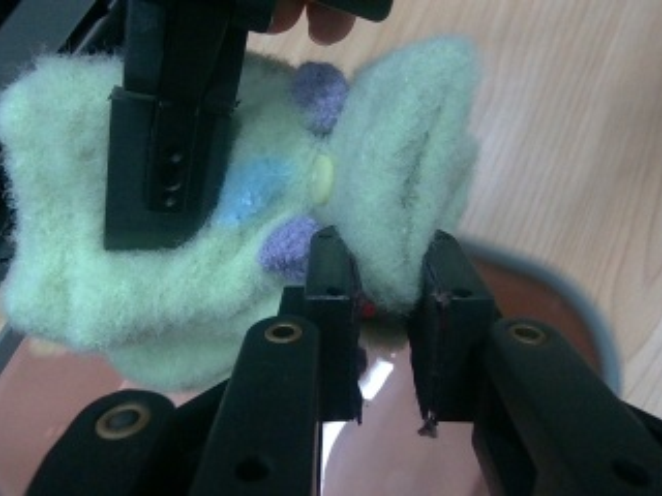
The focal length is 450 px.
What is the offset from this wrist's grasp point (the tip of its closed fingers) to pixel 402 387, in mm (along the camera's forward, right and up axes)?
(112, 25, -63)

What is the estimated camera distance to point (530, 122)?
0.855 ft

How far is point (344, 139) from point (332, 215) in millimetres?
17

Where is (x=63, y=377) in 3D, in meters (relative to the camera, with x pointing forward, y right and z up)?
(0.270, -0.161, -0.078)

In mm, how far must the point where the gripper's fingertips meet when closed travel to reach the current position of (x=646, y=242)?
171

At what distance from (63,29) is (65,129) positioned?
5.086ft

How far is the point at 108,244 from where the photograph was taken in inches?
3.77

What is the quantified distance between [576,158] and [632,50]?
0.076 m

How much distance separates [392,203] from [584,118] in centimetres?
21.6

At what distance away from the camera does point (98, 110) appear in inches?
4.26

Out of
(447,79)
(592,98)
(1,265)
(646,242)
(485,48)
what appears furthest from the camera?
(1,265)

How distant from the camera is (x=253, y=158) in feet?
0.324

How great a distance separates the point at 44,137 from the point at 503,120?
0.242 m

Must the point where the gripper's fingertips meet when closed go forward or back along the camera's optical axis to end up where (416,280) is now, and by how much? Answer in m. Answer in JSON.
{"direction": "back", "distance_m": 0.027}

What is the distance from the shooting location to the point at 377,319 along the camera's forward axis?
0.310ft

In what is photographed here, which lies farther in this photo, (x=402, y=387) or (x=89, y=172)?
(x=402, y=387)

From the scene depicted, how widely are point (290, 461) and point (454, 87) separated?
71 millimetres

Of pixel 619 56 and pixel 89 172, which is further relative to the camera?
pixel 619 56

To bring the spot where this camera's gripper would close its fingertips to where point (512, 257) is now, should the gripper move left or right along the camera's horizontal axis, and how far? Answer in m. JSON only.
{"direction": "right", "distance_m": 0.084}

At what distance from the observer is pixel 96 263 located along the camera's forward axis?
98 mm

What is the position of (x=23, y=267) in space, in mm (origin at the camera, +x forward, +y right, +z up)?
(110, -75, -5)

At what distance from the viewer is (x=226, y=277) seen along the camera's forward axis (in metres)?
0.099

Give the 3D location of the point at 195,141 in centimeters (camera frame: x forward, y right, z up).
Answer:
(8.8, -2.6, 2.1)

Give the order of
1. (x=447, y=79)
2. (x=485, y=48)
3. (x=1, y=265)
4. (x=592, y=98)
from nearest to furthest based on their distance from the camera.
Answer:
(x=447, y=79), (x=592, y=98), (x=485, y=48), (x=1, y=265)

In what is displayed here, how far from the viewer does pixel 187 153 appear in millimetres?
89

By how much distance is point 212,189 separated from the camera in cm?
9.7

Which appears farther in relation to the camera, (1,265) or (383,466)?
(1,265)
